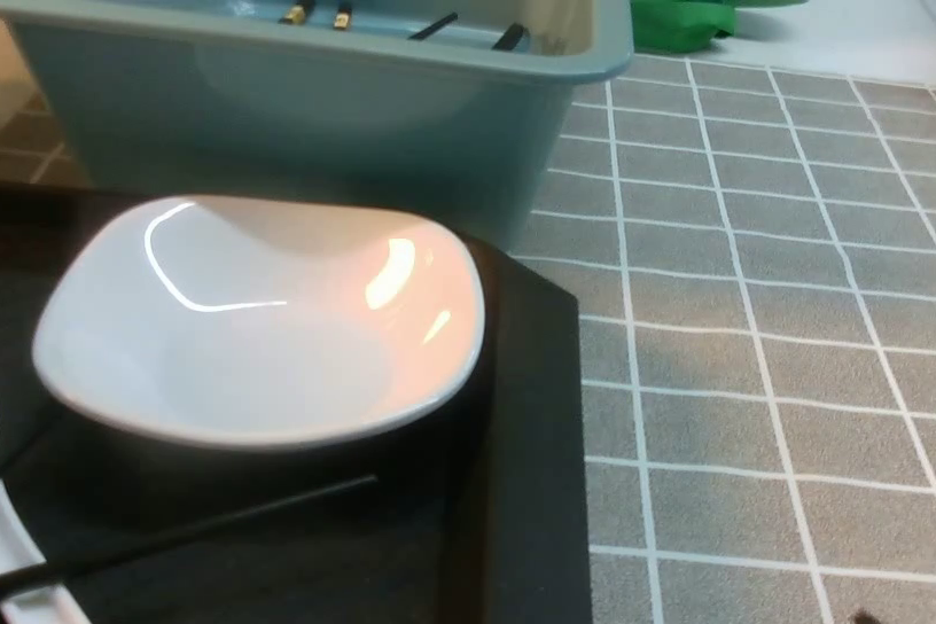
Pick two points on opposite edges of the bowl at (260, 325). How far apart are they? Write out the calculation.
Real size ~ 13.0 cm
Edges: (46, 307), (481, 344)
Size in the image = sqrt((481 - 46)**2 + (344 - 307)**2) = 437 px
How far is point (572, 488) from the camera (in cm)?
28.7
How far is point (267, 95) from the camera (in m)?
0.357
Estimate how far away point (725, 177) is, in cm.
51.9
